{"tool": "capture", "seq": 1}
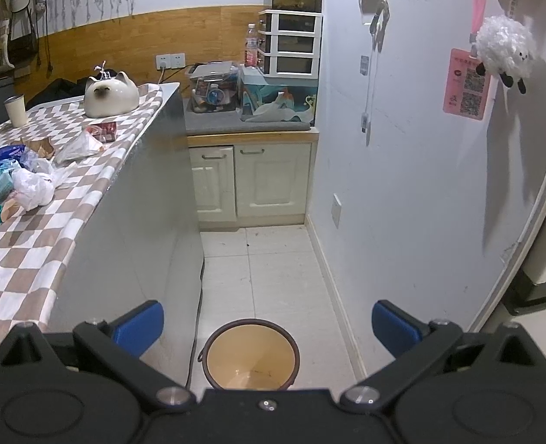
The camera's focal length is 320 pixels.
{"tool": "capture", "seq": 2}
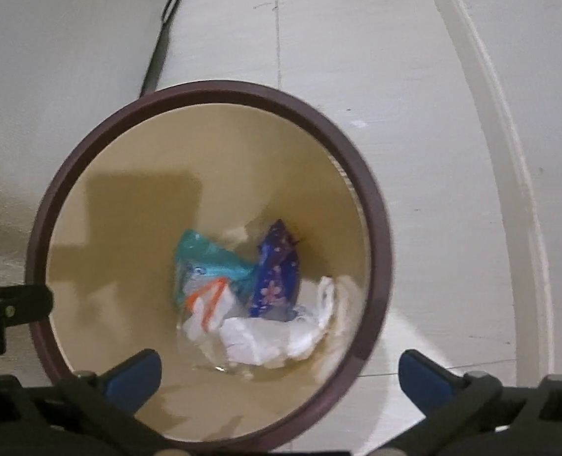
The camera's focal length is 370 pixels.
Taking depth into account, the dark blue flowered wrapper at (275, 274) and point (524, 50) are 43 centimetres apart.
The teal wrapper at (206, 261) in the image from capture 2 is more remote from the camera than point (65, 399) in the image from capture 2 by 36 centimetres.
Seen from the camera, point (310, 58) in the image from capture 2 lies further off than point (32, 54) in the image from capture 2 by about 26 centimetres.
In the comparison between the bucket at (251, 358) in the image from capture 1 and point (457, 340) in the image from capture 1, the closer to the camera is point (457, 340) in the image from capture 1.
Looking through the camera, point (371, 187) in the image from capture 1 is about 89 centimetres away.
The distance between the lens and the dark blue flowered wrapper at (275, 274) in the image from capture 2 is 41 centimetres.
